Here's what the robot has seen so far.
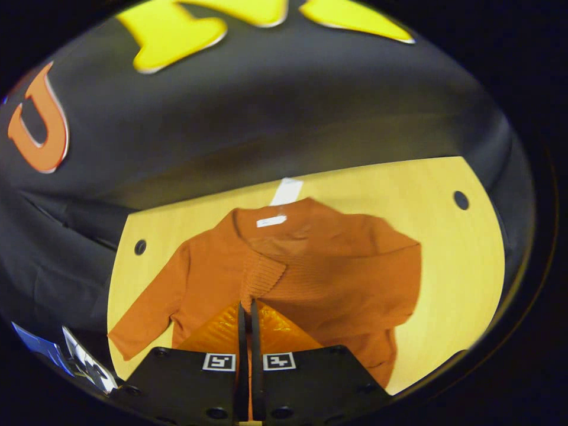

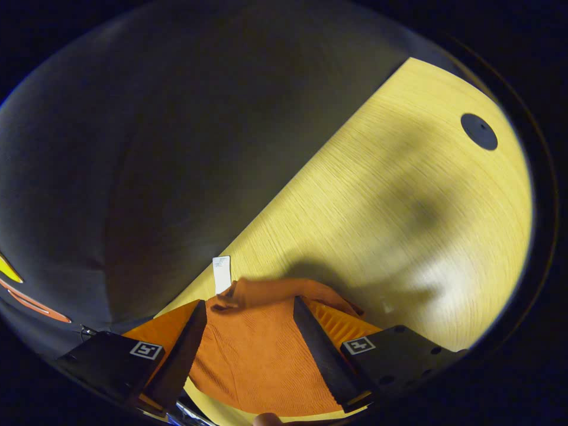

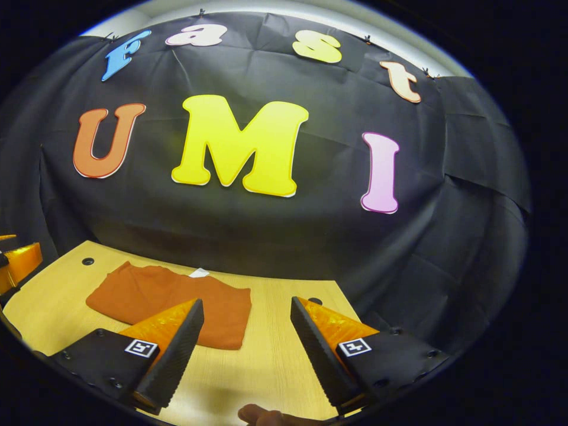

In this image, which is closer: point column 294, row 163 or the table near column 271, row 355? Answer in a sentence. The table near column 271, row 355 is nearer.
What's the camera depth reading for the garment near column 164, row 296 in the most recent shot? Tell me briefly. Approximately 0.405 metres.
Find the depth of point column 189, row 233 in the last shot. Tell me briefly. Estimated at 0.527 metres.
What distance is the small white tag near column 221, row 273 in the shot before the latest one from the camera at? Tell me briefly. About 0.298 metres from the camera.
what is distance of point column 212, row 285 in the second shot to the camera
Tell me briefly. About 0.308 metres from the camera.
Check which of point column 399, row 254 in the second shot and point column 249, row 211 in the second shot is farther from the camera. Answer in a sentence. Point column 249, row 211 in the second shot is farther.
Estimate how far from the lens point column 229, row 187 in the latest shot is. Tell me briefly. 0.499 metres from the camera.
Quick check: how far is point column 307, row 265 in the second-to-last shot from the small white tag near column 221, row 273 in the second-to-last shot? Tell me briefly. Close to 0.164 metres.
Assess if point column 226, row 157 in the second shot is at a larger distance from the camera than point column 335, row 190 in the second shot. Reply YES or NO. NO
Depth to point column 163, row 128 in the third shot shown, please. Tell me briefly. 0.416 metres, roughly.
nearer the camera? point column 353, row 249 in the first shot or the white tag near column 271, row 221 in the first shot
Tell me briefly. point column 353, row 249 in the first shot
